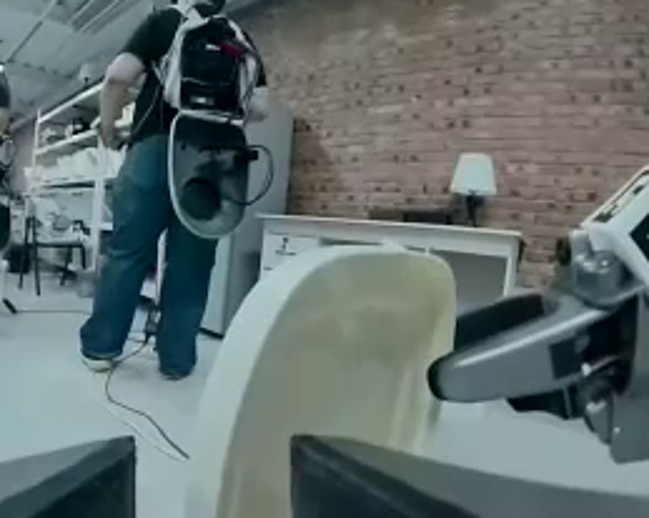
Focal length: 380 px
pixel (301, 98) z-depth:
2.54 metres
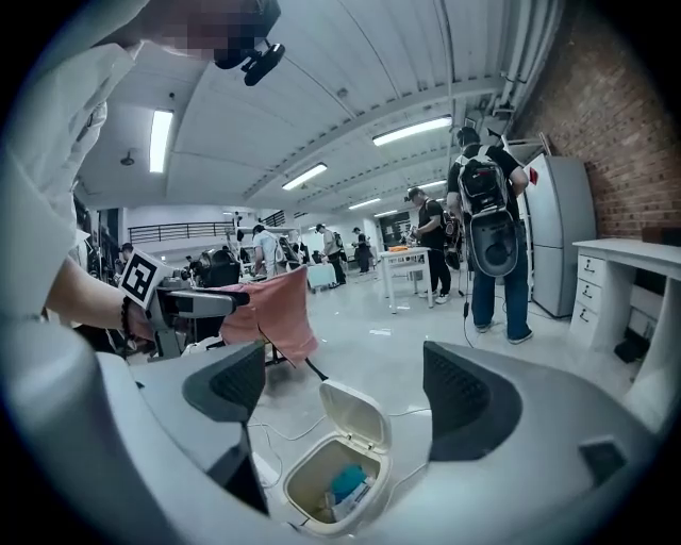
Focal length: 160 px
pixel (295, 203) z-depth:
4.85 metres
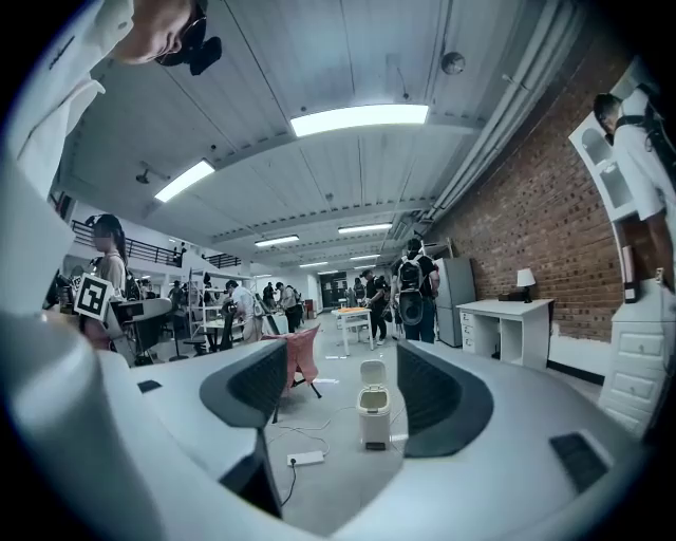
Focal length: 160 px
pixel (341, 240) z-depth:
4.68 metres
